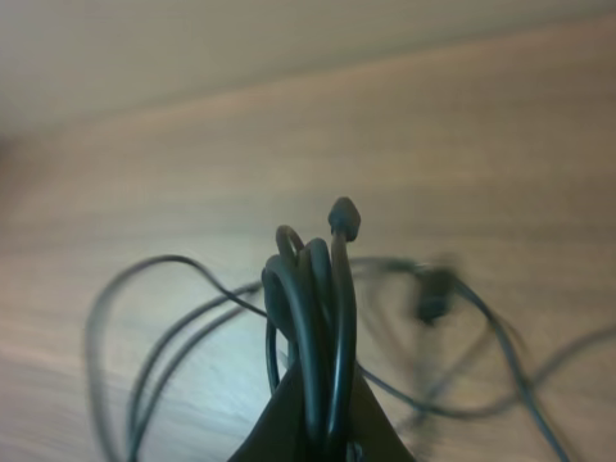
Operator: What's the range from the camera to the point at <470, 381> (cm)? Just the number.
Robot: 24.9
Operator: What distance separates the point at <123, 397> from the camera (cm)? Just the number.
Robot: 35.9
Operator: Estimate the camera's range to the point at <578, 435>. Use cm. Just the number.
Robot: 21.2
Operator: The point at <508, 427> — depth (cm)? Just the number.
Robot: 22.7
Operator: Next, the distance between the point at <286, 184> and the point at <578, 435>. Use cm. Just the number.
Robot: 30.4
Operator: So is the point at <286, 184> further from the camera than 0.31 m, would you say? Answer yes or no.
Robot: yes
